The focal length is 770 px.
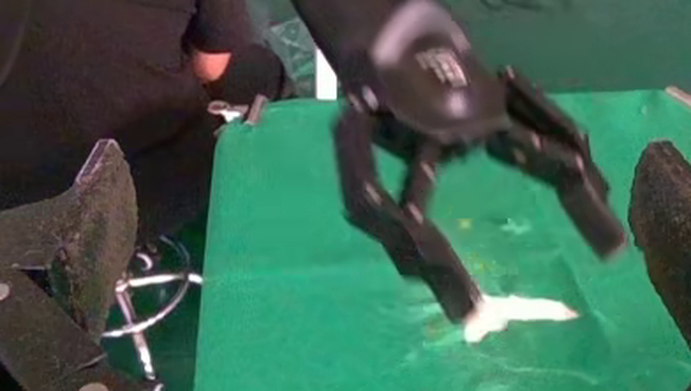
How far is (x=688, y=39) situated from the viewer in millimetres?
2101

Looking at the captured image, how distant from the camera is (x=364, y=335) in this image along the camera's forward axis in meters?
0.649

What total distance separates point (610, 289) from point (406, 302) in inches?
7.04

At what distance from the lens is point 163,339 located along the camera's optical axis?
3.787ft

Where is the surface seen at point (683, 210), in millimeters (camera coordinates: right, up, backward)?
(55, -2, -127)

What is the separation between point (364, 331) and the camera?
651 mm

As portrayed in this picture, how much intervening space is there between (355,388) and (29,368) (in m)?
0.539

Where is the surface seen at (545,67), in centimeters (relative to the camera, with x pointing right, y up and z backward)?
(52.0, 33.5, -199.0)

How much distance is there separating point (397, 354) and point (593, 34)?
171.8 cm

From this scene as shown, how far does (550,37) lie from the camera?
2104 millimetres

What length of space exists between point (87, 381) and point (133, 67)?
32.94 inches

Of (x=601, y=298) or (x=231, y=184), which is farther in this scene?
(x=231, y=184)

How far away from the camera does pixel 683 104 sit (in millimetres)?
853

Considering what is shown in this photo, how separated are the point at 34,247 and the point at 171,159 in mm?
868

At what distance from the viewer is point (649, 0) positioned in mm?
2260

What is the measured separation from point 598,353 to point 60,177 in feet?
2.124

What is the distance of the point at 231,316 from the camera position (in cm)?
66.5

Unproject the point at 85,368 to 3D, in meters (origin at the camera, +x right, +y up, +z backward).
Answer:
(-0.029, -0.019, -0.087)

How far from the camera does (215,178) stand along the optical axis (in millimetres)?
810
